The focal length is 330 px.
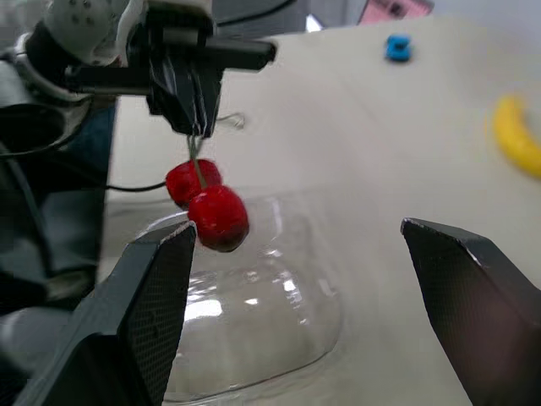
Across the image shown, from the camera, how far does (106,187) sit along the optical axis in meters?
0.42

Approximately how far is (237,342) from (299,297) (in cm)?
6.9

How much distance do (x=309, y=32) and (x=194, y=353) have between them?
69.8 cm

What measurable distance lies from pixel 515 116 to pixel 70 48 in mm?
528

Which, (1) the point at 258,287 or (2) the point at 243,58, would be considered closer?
(2) the point at 243,58

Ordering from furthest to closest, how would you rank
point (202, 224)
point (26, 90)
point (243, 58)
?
point (26, 90)
point (243, 58)
point (202, 224)

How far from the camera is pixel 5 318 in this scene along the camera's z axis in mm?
418

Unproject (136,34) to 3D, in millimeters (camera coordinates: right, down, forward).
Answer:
(-75, -92, 181)

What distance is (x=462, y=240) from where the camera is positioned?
73 mm

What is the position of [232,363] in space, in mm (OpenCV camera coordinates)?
(-33, 133, 273)

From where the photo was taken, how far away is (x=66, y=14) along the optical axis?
234 millimetres

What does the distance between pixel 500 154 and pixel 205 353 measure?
0.43 metres

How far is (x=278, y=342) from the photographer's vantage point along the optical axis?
282 mm

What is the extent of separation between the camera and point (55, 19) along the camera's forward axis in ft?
0.78

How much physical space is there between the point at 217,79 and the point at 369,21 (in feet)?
3.52

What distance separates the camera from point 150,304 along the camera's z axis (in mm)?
66

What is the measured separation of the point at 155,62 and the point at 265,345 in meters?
0.23

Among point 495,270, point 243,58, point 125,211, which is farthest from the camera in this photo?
point 125,211

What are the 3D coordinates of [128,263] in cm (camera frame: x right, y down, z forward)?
(-3.0, 1.3, 6.8)

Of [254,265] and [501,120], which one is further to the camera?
[501,120]

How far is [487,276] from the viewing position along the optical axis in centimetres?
6.5

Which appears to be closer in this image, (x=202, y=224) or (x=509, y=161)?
(x=202, y=224)

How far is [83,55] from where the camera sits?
25.6 cm
